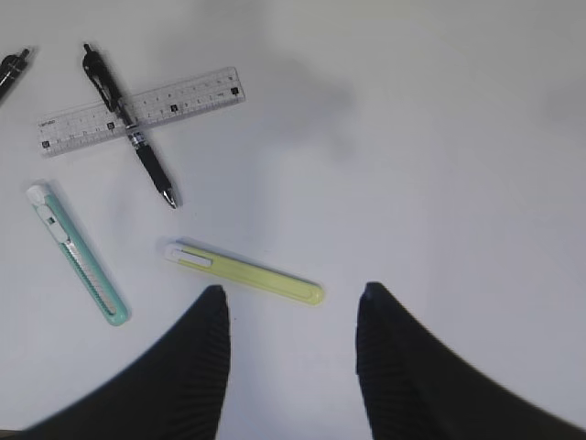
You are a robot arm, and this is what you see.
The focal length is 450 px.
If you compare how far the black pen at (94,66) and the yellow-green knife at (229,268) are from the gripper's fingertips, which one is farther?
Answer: black pen
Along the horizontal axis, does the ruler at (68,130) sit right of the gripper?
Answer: No.
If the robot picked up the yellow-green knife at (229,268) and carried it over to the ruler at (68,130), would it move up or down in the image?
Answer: up
